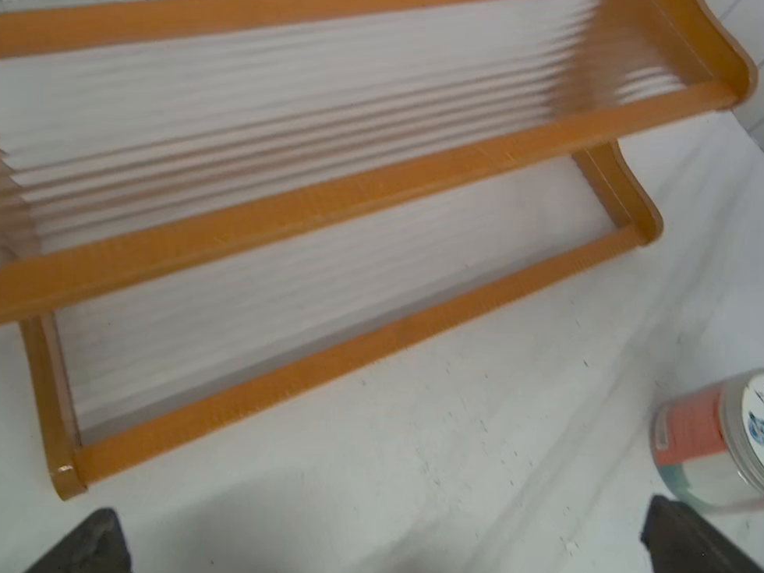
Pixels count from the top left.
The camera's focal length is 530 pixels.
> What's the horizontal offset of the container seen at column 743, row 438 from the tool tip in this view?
right: 9.2 in
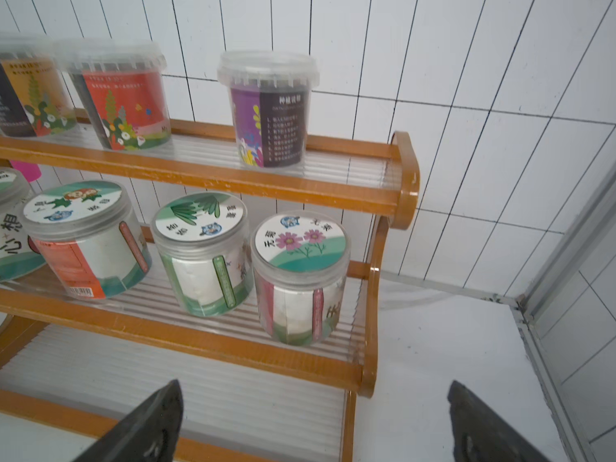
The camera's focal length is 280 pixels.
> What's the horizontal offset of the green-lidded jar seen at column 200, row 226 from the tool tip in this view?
left: 3.9 in
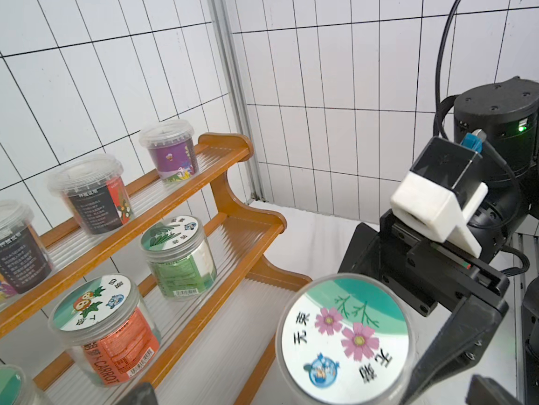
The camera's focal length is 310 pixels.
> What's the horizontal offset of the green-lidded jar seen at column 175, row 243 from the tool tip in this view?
left: 6.5 in
